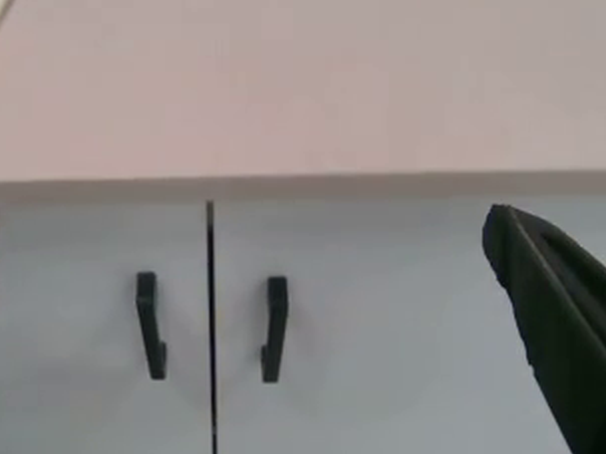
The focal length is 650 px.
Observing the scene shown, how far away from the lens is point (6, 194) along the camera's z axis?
30.5 cm

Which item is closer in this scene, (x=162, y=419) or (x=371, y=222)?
(x=371, y=222)

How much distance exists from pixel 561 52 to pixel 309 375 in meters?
0.268

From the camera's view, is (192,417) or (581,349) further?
(192,417)

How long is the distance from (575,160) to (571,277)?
0.804ft

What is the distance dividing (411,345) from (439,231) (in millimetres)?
121

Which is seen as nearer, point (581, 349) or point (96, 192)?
point (581, 349)

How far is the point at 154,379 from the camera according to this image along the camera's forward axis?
1.470ft

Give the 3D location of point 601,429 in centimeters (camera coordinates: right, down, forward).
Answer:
(4.0, 2.8, 9.6)

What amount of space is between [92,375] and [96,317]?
0.078 meters

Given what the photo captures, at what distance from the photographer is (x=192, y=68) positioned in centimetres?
36.3

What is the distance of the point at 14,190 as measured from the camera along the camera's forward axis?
305mm

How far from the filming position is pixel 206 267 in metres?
0.388

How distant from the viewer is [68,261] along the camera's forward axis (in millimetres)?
362

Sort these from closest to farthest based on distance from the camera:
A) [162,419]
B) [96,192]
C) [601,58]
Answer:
[96,192]
[601,58]
[162,419]

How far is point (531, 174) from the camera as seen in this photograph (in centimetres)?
33.3

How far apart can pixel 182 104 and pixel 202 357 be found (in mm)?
198

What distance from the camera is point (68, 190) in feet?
1.017

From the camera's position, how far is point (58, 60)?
357mm

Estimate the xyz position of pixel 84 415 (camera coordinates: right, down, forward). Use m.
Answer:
(-0.178, 0.155, 0.508)

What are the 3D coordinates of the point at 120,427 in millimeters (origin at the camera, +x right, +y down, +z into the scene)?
(-154, 170, 529)

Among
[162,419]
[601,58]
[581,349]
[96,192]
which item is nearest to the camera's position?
[581,349]

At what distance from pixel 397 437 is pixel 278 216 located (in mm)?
301
